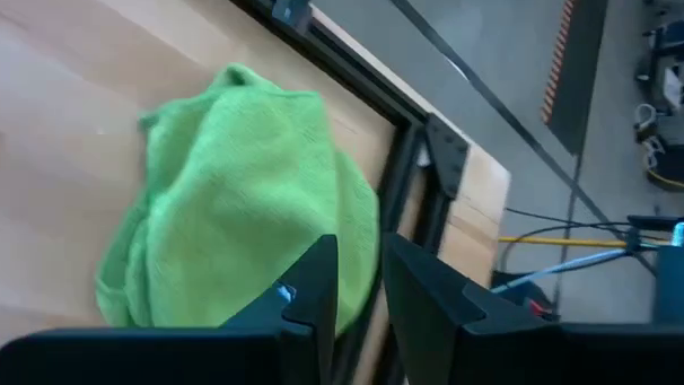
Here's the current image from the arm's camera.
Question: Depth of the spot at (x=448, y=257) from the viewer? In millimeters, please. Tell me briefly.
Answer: The z-distance from the camera to the spot at (x=448, y=257) is 367 mm.

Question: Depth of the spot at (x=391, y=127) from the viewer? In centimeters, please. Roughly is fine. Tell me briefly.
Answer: The spot at (x=391, y=127) lies at roughly 33 cm from the camera.

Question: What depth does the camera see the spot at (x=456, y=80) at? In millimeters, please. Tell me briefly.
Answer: Looking through the camera, the spot at (x=456, y=80) is about 1811 mm away.

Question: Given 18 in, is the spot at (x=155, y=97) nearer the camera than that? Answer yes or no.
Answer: Yes

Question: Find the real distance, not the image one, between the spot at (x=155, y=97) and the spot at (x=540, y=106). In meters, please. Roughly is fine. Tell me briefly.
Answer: Straight-line distance, the spot at (x=155, y=97) to the spot at (x=540, y=106): 2.50 m.

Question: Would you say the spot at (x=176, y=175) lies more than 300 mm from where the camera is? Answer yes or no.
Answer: No

